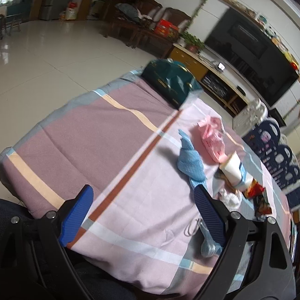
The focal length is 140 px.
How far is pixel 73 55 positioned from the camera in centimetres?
115.6

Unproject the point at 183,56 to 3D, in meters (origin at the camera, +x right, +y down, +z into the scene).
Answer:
(0.520, -1.406, 1.764)

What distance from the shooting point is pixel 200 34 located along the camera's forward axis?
1698 mm

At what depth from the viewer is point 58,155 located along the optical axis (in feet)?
0.538

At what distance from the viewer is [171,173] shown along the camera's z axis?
0.771 ft

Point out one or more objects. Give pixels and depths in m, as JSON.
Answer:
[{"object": "mask", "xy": [209, 242], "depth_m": 0.172}]

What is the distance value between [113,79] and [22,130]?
0.912 metres

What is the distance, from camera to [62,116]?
0.195 metres

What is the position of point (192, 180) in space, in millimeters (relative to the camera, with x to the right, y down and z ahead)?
(76, 53, 237)

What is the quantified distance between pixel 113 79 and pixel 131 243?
1323mm

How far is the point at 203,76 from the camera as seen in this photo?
1.853 meters

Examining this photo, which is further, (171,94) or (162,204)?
(171,94)

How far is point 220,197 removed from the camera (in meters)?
0.249

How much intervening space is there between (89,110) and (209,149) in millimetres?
255

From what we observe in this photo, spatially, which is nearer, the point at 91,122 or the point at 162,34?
the point at 91,122

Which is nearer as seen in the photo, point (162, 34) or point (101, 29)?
point (162, 34)

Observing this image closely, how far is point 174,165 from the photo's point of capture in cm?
24.7

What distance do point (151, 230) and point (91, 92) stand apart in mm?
266
